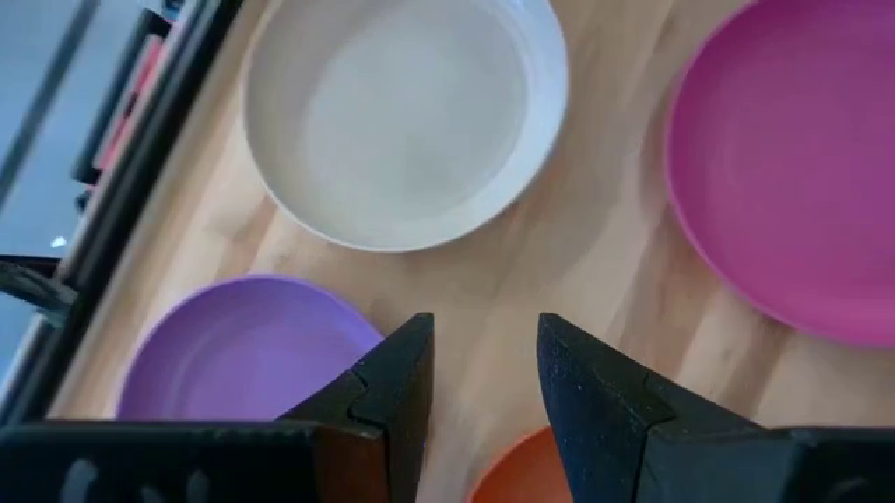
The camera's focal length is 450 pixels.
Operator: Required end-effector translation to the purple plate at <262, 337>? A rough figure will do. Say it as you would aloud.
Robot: thirteen centimetres to the left, nine centimetres down, sixteen centimetres forward
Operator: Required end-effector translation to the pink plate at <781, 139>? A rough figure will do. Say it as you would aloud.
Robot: eighteen centimetres to the right, three centimetres up, sixteen centimetres forward
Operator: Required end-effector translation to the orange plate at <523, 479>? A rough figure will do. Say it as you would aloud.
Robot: three centimetres to the right, fifteen centimetres down, nine centimetres forward
